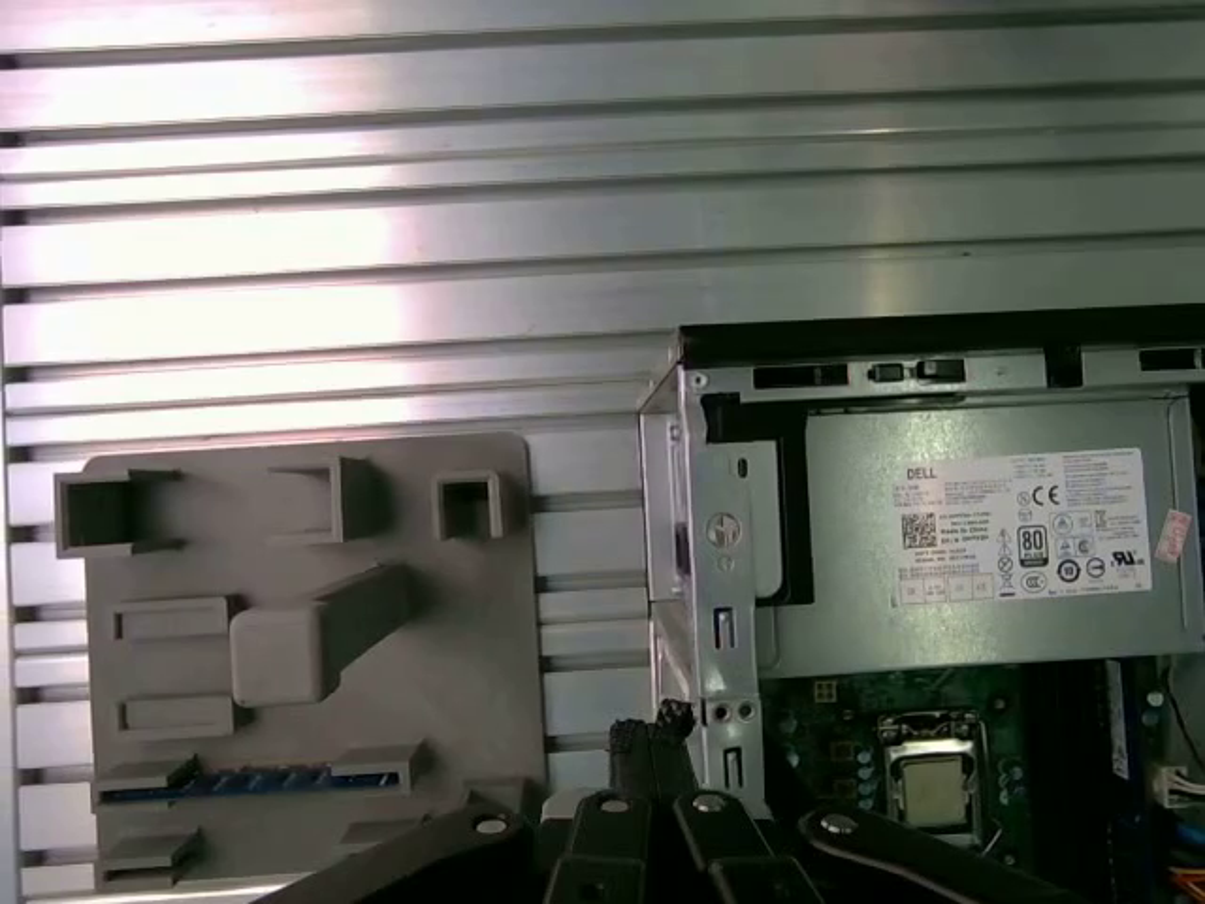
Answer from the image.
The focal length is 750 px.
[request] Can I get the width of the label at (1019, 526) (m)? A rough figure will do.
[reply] 0.04 metres, roughly.
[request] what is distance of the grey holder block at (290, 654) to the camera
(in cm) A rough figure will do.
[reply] Somewhere near 22 centimetres.
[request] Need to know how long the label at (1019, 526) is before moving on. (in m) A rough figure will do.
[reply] 0.08 metres.
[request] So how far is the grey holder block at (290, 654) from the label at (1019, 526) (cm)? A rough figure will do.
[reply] About 22 centimetres apart.
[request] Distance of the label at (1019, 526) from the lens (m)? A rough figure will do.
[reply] Its depth is about 0.22 metres.
